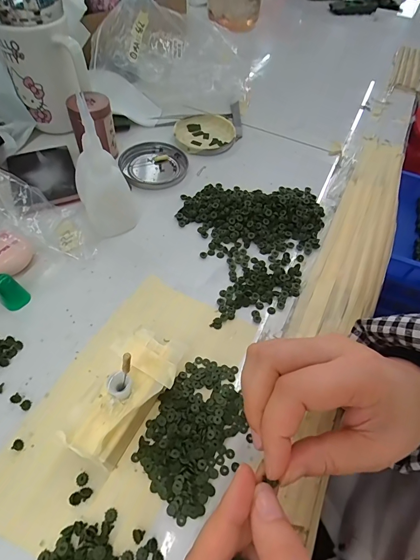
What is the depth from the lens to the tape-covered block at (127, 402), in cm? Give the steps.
Edges: (163, 340), (88, 459)
Actual span across the view ~ 9.5 cm
Span in pixels = sqrt((163 - 88)**2 + (459 - 340)**2) = 141 px
Focal length ~ 330 px
Depth = focal length * actual span / span in pixels = 330 * 9.5 / 141 = 22.2 cm
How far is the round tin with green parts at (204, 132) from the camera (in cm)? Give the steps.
Edges: (174, 134), (236, 134)
Actual span across the view ~ 8.2 cm
Span in pixels = 236 - 174 = 62 px
Depth = focal length * actual span / span in pixels = 330 * 8.2 / 62 = 43.6 cm
